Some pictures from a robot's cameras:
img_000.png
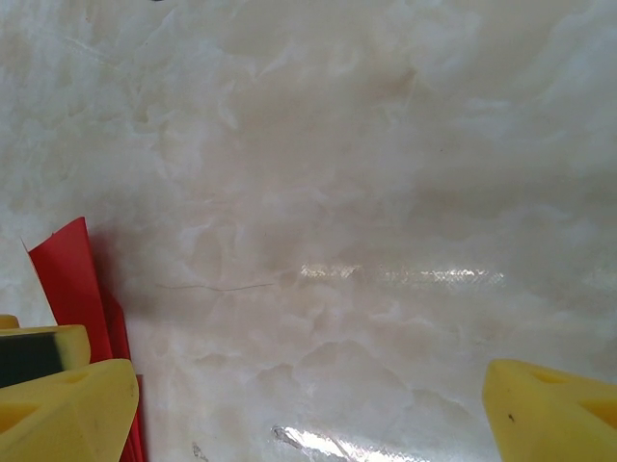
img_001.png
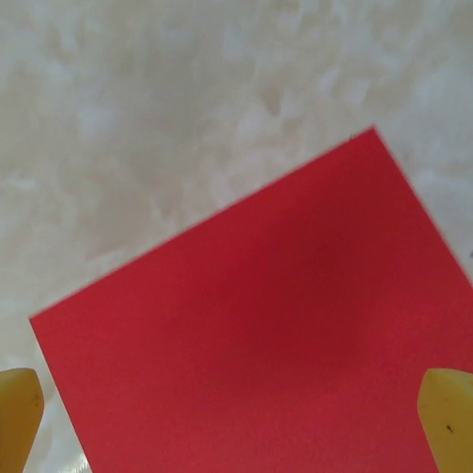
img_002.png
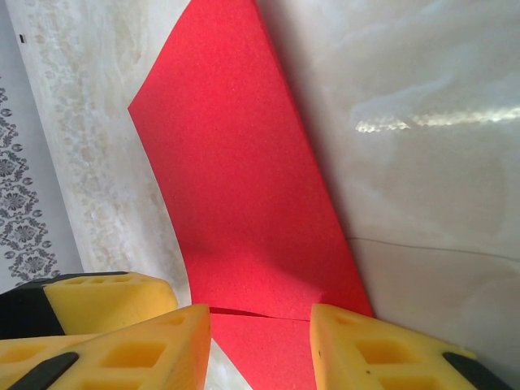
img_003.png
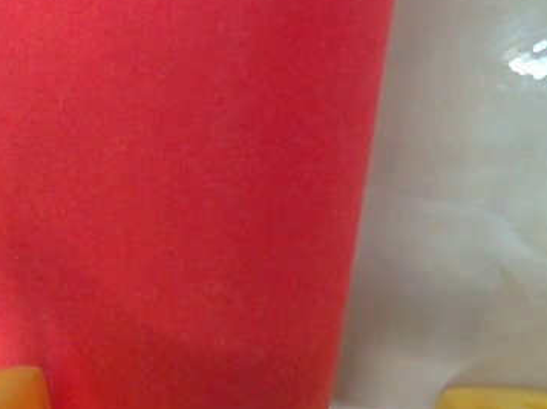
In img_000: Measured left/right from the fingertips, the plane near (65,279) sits 14.3 cm to the left.
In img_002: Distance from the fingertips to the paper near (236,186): 4.3 cm.
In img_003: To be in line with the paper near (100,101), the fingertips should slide 1.9 cm to the left.
